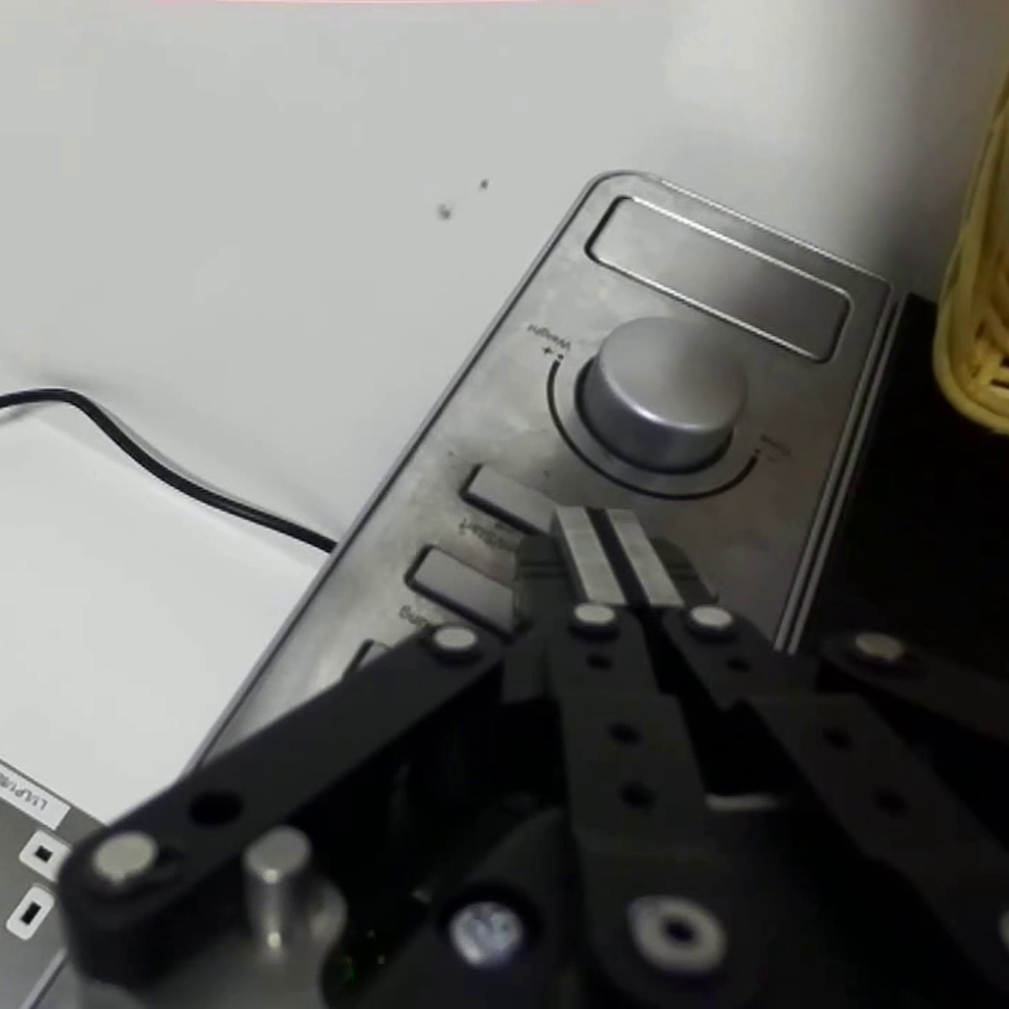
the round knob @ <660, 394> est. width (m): 0.030
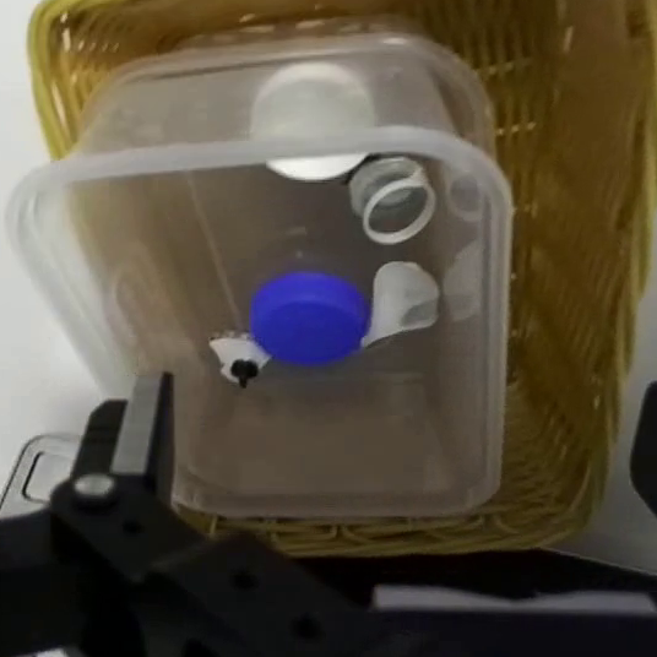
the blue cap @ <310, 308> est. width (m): 0.039
